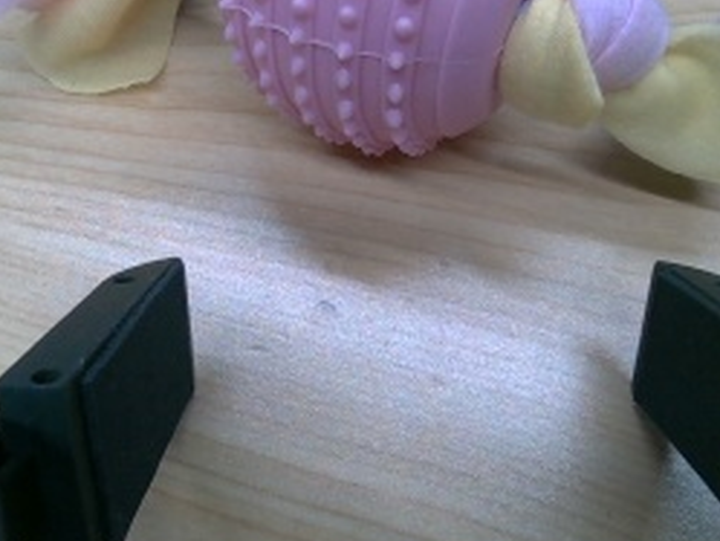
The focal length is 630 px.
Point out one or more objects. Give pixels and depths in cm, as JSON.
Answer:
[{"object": "ball", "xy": [388, 18], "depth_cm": 8.7}]

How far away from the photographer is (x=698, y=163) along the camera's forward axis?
0.347 ft

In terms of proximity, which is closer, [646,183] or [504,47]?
[504,47]

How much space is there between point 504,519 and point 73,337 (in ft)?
0.21

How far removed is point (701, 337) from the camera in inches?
2.96

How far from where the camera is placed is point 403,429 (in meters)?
0.10

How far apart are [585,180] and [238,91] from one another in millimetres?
73

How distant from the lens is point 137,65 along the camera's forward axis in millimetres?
133

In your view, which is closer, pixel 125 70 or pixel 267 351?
pixel 267 351

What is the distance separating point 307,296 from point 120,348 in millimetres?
46

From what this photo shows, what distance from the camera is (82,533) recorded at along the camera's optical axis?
6.3 centimetres

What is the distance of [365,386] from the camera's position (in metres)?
0.10

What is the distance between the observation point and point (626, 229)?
0.380 feet

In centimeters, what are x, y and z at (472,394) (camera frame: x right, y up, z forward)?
(1.8, -2.0, 10.1)

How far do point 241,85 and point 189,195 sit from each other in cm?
2.9

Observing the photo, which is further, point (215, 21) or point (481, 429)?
point (215, 21)

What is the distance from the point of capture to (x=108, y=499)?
0.212ft

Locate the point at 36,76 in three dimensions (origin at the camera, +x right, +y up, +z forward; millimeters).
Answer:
(-70, 42, 136)
